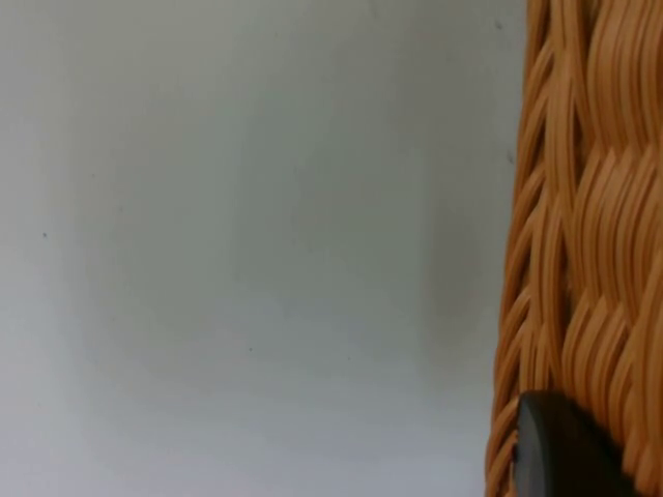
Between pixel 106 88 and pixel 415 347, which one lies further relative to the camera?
pixel 415 347

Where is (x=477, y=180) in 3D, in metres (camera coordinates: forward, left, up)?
(0.303, -0.067, 0.038)

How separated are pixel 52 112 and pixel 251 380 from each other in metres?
0.124

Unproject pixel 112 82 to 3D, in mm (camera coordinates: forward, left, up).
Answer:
(222, 77, 62)

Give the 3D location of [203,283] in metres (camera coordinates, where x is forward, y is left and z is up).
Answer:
(0.246, 0.051, -0.009)

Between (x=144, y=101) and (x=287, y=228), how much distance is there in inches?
2.84

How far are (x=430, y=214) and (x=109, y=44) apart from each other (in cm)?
15.1

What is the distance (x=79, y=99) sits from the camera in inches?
8.59

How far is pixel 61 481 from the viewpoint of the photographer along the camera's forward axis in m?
0.230

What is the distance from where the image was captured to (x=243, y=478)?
263 mm

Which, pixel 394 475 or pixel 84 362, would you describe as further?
pixel 394 475

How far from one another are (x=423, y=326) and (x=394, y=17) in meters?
0.138

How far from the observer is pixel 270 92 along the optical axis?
0.819 feet

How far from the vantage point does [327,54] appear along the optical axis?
0.259m

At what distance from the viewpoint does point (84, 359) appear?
229 mm

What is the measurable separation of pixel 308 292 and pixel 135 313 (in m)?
0.070

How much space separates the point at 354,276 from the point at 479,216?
73 mm

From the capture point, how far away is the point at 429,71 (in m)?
0.283

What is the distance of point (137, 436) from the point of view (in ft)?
0.789

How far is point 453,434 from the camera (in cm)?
31.3
